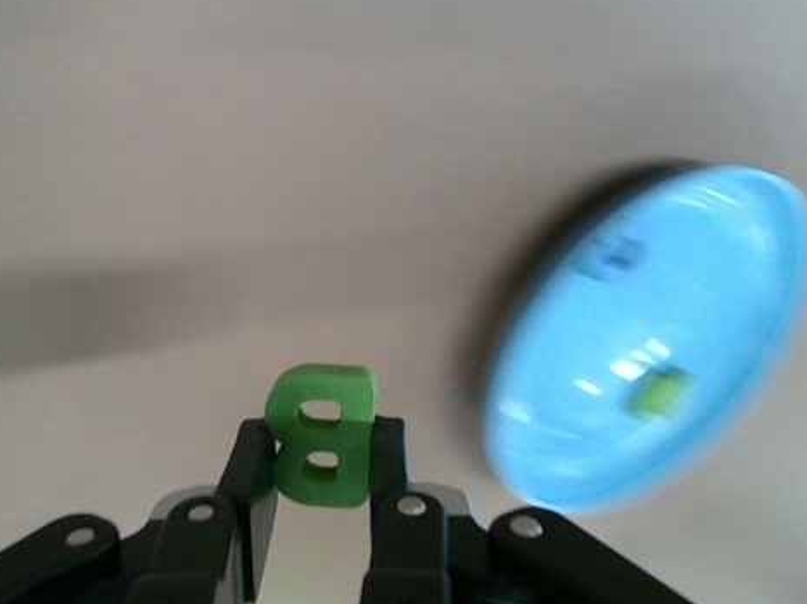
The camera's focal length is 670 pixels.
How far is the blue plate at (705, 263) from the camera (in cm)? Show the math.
Actual span ≈ 19.5 cm
Opposite edges: (505, 484), (789, 182)
Span in pixels = √((789 - 505)² + (484 - 182)²) = 415 px
Distance = focal length × actual span / span in pixels = 670 × 19.5 / 415 = 31.5 cm
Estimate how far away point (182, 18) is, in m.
0.192
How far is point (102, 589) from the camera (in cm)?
10.4
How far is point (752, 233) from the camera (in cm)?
34.5
